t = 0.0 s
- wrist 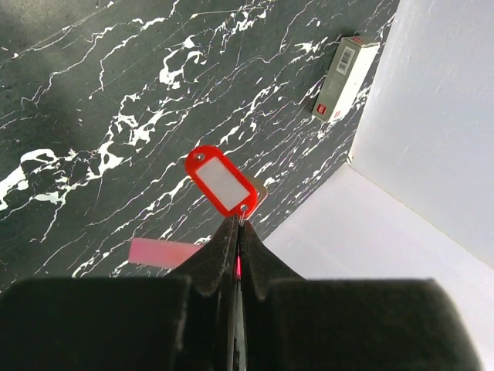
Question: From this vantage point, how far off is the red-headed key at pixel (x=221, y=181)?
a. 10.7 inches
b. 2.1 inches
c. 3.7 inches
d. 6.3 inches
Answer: d

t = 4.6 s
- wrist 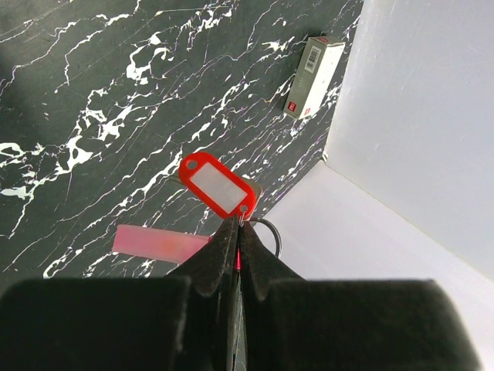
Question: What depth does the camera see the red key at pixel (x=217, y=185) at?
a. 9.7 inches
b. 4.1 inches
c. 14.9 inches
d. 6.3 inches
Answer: d

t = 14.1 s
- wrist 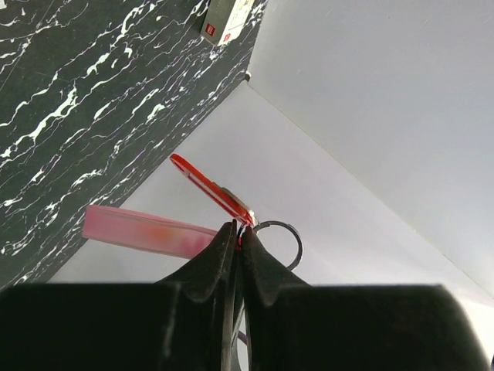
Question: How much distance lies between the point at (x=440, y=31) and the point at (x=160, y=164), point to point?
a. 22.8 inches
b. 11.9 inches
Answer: a

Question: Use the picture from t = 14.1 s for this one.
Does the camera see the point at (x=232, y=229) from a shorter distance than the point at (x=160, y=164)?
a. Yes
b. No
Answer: a

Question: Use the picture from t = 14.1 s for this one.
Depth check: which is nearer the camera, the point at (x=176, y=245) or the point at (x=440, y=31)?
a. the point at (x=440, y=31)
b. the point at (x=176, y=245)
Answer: b

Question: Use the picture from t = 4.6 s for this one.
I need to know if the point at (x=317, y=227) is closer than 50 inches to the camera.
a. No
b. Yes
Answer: b

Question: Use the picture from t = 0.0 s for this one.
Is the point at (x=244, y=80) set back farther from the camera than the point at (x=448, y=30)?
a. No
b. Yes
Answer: a

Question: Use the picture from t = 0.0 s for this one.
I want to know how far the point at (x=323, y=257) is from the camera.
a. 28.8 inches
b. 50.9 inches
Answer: a

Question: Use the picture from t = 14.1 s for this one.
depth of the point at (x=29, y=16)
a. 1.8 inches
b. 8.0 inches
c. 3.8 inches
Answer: b

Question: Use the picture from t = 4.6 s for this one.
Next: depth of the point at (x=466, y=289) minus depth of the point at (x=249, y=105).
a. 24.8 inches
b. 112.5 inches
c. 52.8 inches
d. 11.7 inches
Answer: d

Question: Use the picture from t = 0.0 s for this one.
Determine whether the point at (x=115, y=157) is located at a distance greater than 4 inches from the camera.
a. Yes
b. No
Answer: a

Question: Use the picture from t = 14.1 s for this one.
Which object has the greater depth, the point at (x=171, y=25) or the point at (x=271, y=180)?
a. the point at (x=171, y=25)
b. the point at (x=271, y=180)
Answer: b

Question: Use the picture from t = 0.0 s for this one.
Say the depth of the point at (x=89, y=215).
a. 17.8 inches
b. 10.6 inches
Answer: b

